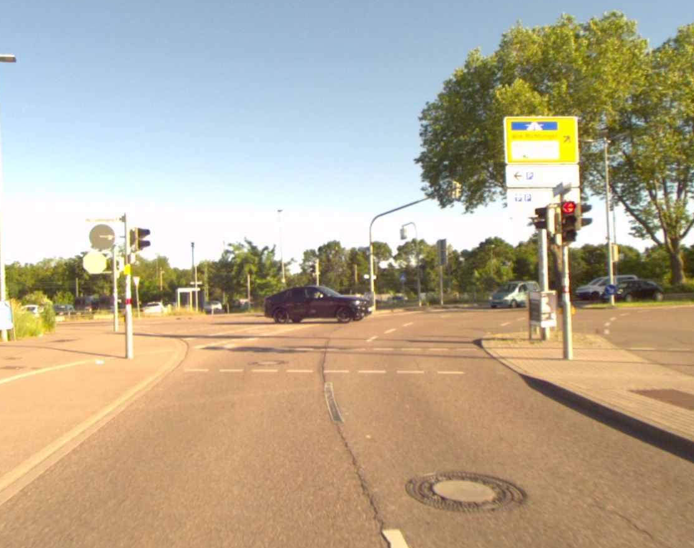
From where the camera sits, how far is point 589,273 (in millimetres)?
54168

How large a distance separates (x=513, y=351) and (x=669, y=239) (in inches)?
1754

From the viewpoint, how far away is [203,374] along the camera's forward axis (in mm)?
11109

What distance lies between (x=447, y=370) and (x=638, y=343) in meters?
6.84

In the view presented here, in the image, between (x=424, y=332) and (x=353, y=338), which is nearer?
(x=353, y=338)

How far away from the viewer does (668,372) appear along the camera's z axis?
1066cm

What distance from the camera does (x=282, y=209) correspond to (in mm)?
47844

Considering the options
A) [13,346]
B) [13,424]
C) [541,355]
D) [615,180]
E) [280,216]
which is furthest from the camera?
[615,180]

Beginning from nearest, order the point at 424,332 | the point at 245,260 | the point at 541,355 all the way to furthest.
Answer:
the point at 541,355, the point at 424,332, the point at 245,260

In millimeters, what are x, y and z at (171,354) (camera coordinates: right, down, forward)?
(-4794, 2168, 14659)

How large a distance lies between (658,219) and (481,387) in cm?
4984

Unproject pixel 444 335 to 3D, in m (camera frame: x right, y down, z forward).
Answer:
(2.95, 2.00, 18.41)

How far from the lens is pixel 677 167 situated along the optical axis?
51.6 m

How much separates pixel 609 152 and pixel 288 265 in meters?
28.4

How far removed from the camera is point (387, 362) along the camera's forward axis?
12.2 meters

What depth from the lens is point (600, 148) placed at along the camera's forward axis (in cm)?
5419

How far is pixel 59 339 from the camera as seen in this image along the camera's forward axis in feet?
57.3

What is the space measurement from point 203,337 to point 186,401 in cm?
1191

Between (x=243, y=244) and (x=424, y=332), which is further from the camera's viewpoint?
(x=243, y=244)

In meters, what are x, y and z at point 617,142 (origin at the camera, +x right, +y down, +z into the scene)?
(26.35, -12.98, 60.59)

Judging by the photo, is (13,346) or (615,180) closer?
(13,346)

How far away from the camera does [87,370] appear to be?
11.3 meters

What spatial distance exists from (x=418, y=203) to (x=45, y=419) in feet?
94.1
